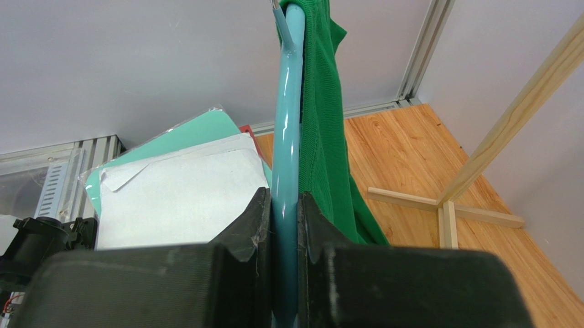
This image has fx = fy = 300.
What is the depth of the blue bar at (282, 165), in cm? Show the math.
Actual size ≈ 1.1 cm
Edge pixels: (272, 165), (298, 165)
Size in the image = 298 - 272 = 26 px
Distance from the camera = focal length × actual size / size in the image = 300 × 1.1 / 26 = 12.7 cm
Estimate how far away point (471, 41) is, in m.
0.556
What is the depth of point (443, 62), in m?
0.641
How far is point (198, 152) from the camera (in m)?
0.588
